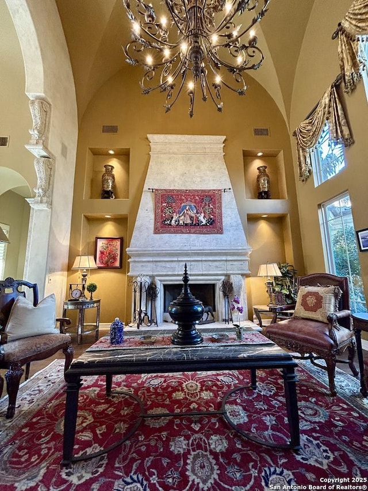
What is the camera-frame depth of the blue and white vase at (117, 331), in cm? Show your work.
Opposite edges: (117, 317), (116, 345)
Actual size across the view ≈ 21.8 cm
Size in pixels = √((117 - 116)² + (345 - 317)²) = 28 px
Focal length ≈ 210 px
Depth = focal length · actual size / size in pixels = 210 · 21.8 / 28 = 163.5 cm
